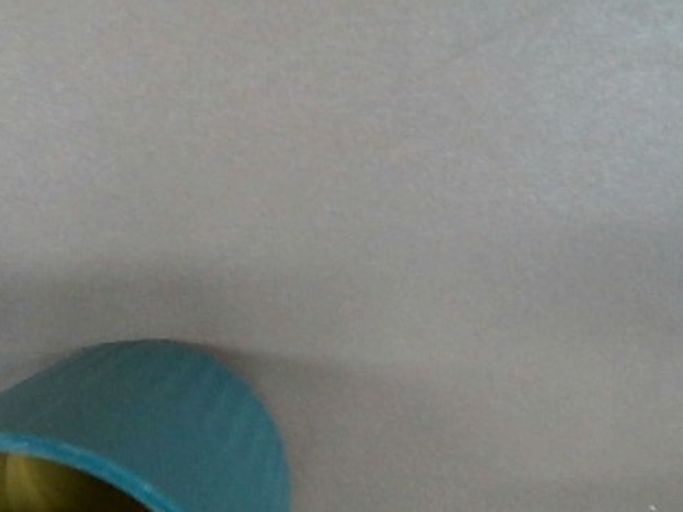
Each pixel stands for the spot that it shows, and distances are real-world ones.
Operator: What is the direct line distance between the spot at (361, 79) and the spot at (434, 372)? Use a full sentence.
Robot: The Euclidean distance from the spot at (361, 79) to the spot at (434, 372) measures 7.4cm.
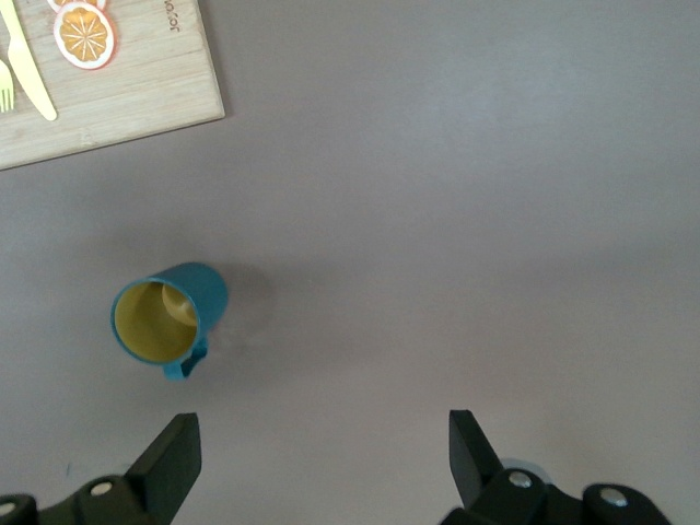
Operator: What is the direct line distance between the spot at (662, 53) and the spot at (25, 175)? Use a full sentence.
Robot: The Euclidean distance from the spot at (662, 53) to the spot at (25, 175) measures 66.1cm.
